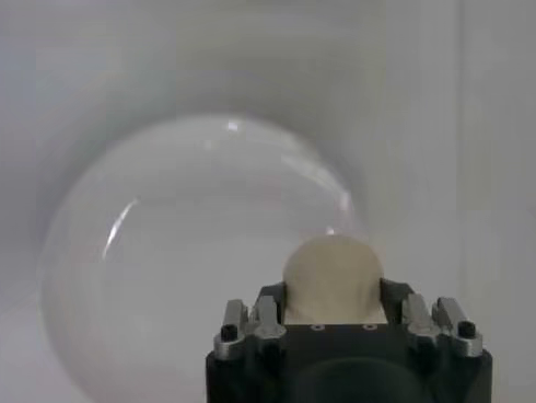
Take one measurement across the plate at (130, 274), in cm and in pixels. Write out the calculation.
Real size ≈ 30.2 cm
Edges: (65, 368), (288, 131)
Size in pixels = √((288 - 65)² + (368 - 131)²) = 325 px
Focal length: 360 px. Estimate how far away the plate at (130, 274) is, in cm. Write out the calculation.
Depth = focal length × real size / size in pixels = 360 × 30.2 / 325 = 33.5 cm
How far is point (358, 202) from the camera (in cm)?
43.1
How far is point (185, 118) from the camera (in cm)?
33.6
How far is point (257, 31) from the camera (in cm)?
38.1
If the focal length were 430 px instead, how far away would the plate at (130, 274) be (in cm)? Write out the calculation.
Depth = focal length × real size / size in pixels = 430 × 30.2 / 325 = 40.0 cm
